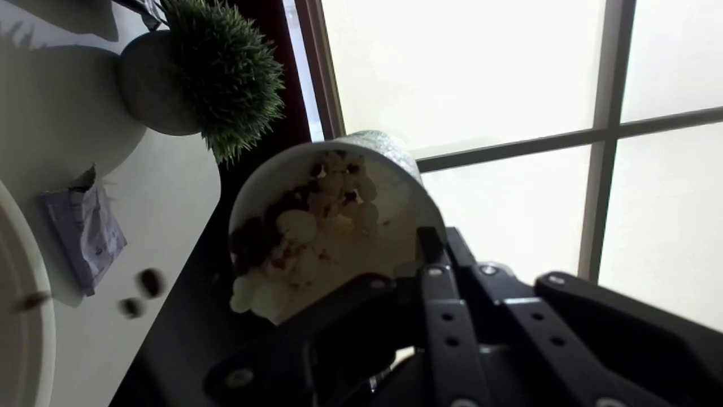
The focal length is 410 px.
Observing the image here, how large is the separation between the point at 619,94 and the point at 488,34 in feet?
1.65

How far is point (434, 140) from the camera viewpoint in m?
1.43

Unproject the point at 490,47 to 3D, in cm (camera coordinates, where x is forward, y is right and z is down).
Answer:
(127.6, 38.6, -48.9)

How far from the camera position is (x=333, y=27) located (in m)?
1.21

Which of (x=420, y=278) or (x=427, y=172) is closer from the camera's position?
(x=420, y=278)

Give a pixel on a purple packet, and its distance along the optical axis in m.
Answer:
(90,232), 0.264 m

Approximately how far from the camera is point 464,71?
1.31 metres

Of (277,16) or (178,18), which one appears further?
(277,16)

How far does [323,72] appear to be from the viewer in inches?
48.36

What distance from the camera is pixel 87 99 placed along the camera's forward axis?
0.30 m

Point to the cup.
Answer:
(361,255)

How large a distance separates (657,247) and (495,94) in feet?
3.38

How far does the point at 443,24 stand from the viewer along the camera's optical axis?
48.46 inches

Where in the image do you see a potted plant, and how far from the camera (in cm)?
[221, 79], 32.6 cm

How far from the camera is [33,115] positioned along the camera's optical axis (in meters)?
0.25

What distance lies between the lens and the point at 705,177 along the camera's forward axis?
158.2cm

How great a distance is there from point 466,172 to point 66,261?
137.5cm

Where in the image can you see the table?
[164, 204]

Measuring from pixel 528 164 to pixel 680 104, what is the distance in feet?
1.75

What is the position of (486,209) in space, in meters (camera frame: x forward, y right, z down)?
(1.591, 0.468, 0.012)

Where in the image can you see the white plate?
(34, 350)

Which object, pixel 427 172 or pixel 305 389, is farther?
pixel 427 172
